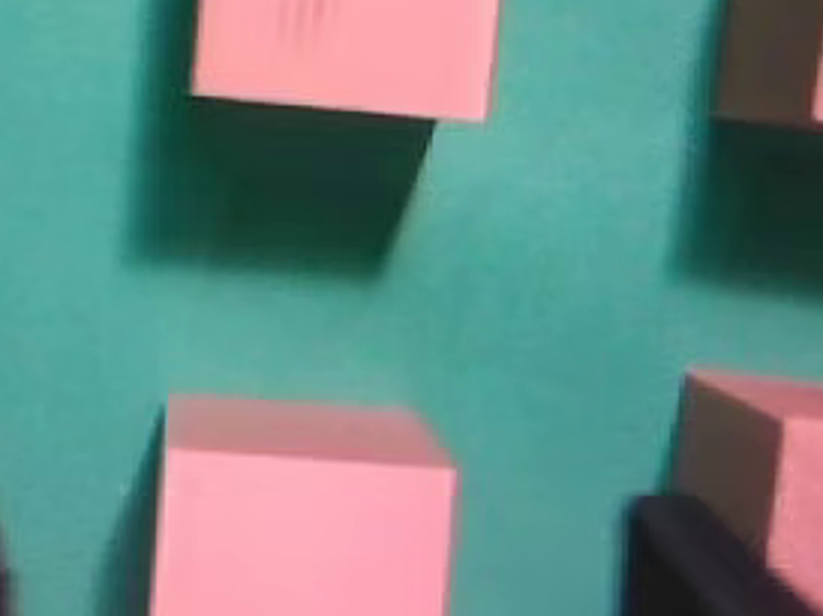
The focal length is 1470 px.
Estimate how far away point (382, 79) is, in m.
0.145
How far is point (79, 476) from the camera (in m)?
0.174
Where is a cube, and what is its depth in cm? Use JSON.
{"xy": [301, 584], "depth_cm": 14.5}
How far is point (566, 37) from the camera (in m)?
0.177
